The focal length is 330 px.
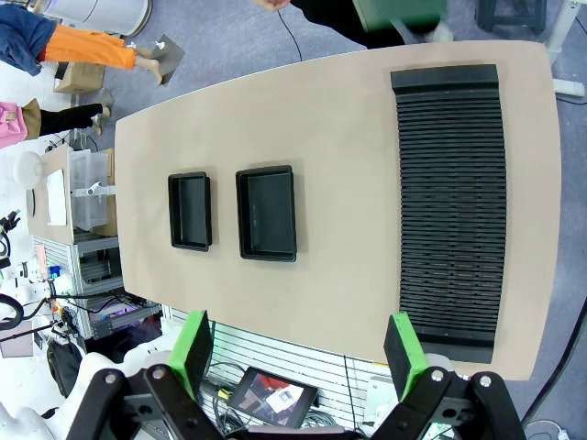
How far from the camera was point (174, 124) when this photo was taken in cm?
81.6

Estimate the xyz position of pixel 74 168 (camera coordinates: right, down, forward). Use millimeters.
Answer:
(-1545, -431, 1929)

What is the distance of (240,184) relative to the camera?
0.69 metres

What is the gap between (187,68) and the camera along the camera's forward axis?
6.372 ft

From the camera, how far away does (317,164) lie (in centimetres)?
62.2

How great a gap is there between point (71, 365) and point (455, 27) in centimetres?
278.1

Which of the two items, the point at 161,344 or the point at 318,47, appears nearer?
the point at 161,344

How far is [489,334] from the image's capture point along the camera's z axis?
0.47 meters

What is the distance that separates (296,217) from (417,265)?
25.8 cm

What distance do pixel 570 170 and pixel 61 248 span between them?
274.2 centimetres

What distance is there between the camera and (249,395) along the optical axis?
879mm

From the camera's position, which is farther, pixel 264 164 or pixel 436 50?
pixel 264 164

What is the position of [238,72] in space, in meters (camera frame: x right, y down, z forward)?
(-0.314, -0.899, 1.722)

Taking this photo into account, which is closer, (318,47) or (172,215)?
(172,215)

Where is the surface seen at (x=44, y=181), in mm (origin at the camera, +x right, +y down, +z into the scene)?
(-1704, -323, 1769)

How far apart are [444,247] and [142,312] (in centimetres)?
218.6

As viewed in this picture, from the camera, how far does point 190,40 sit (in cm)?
190.3

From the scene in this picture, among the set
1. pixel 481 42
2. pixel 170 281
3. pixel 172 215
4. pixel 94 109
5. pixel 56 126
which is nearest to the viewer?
pixel 481 42

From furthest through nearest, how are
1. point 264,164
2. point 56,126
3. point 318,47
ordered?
point 56,126, point 318,47, point 264,164

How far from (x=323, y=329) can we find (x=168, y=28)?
94.87 inches

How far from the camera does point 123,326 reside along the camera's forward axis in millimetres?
2046

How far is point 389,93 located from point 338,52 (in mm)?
1087

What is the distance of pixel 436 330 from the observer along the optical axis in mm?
517
